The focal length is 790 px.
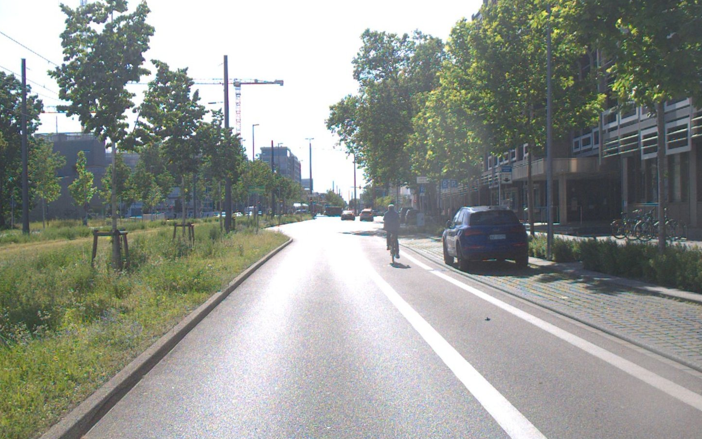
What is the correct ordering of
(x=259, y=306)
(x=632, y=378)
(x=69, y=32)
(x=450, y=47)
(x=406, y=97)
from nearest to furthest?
(x=632, y=378)
(x=259, y=306)
(x=69, y=32)
(x=450, y=47)
(x=406, y=97)

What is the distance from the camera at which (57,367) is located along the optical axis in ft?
21.5

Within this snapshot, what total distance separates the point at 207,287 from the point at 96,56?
550 centimetres

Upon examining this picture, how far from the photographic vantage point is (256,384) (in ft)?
24.0

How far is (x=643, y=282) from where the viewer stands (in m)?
16.2

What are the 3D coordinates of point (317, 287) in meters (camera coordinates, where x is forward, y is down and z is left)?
(17.05, 1.41, 0.72)

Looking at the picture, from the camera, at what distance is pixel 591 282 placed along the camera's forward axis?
17276mm

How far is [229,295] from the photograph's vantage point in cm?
1455

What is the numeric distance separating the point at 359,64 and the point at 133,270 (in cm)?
5584

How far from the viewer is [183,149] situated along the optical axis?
25437mm

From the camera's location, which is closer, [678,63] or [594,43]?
[678,63]

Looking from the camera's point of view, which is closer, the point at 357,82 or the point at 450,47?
the point at 450,47

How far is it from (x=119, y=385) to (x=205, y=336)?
3.54m

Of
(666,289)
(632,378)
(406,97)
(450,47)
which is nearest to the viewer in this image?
(632,378)

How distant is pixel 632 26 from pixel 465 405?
464 inches

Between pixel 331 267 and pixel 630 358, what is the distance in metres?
15.1

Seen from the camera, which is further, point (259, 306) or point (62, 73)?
point (62, 73)

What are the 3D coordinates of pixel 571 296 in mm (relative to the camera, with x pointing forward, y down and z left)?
(14737, 1349, -4081)

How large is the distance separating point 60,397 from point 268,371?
2.30 metres

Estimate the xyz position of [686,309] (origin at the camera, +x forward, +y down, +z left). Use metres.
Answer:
(12.23, 1.31, -5.13)

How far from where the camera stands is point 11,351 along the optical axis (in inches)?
310

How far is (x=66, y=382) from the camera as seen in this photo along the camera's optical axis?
6728 mm

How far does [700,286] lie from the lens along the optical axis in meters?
14.1
